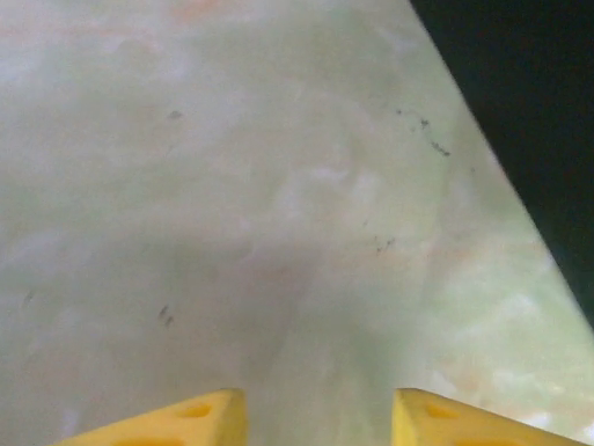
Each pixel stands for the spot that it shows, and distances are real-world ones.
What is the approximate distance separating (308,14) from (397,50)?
0.026 meters

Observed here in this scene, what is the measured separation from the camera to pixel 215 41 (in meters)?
0.119

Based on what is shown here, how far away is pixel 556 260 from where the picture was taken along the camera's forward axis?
11.2 cm

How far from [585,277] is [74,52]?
0.444 feet

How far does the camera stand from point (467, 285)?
0.358 feet

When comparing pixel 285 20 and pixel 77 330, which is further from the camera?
pixel 285 20

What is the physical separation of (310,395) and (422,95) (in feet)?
0.266

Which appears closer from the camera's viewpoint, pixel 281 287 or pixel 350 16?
pixel 281 287

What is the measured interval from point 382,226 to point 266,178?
3.0cm

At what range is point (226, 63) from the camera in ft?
0.385

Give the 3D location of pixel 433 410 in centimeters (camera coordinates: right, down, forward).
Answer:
(2.4, 3.3, 7.8)

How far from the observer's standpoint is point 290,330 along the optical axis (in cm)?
10.2

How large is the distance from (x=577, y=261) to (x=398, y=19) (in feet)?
0.258

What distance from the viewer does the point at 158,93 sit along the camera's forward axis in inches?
4.47

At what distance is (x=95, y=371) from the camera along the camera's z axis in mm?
96

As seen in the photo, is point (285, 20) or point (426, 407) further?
point (285, 20)

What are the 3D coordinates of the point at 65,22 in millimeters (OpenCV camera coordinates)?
(-57, -50, 116)

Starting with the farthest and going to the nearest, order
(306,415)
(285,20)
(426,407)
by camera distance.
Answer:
1. (285,20)
2. (306,415)
3. (426,407)

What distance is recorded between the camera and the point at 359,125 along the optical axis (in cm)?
11.7

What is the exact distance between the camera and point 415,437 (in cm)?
7.3

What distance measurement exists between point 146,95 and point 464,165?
0.269 feet

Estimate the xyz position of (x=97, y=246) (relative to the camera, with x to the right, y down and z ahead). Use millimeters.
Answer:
(-45, 5, 103)

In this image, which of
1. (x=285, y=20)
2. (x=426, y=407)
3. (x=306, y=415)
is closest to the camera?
(x=426, y=407)
